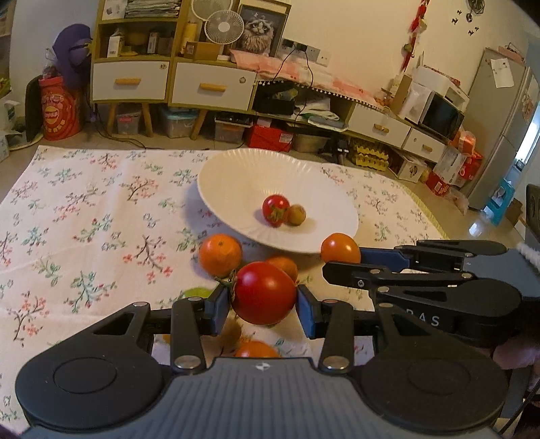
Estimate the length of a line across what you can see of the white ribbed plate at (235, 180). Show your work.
True span ≈ 20.7 cm
Edges: (199, 174), (357, 227)
Apparent span = √((357 − 199)² + (227 − 174)²) = 167 px
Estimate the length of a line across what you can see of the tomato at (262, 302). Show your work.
True span ≈ 3.5 cm
Edges: (257, 324), (272, 264)
Apparent span = √((272 − 257)² + (324 − 264)²) = 62 px
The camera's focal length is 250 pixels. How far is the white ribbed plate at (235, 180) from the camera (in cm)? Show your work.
Distance from the camera = focal length × true span ÷ apparent span = 250 × 20.7 ÷ 167 = 31.0 cm
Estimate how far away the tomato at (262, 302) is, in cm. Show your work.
Distance from the camera = focal length × true span ÷ apparent span = 250 × 3.5 ÷ 62 = 14.1 cm
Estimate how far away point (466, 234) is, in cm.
134.2
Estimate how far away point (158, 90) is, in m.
0.92
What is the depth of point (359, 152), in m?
1.39
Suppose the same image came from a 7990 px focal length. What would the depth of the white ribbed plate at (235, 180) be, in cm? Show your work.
Distance from the camera = focal length × true span ÷ apparent span = 7990 × 20.7 ÷ 167 = 990.4 cm
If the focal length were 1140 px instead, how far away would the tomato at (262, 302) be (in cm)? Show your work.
Distance from the camera = focal length × true span ÷ apparent span = 1140 × 3.5 ÷ 62 = 64.4 cm
